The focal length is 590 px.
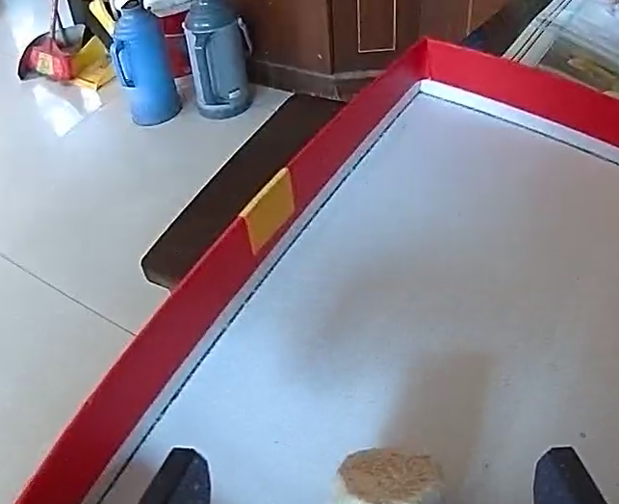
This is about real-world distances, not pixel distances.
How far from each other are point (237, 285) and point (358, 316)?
0.127 feet

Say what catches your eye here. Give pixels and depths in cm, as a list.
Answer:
- shallow box (221, 290): 17.6 cm

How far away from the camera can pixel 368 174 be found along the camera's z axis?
0.746 ft

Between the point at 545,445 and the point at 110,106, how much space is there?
187.1cm

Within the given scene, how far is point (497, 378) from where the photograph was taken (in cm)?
16.6

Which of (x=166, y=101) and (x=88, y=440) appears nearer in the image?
(x=88, y=440)

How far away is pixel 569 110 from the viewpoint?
23.9 cm

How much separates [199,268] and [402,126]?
0.404 ft

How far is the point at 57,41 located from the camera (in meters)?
1.984

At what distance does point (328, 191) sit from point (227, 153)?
54.11 inches

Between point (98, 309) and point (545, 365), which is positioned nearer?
point (545, 365)

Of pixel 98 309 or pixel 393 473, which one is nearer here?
pixel 393 473

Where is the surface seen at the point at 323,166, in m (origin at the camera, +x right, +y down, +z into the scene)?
(0.005, -0.030, 0.209)

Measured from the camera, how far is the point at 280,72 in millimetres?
1699

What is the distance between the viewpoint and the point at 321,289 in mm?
191

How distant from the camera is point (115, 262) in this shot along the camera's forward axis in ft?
4.260

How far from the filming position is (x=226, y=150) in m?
1.559

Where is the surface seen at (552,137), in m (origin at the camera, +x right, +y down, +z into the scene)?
(0.106, -0.053, 0.245)
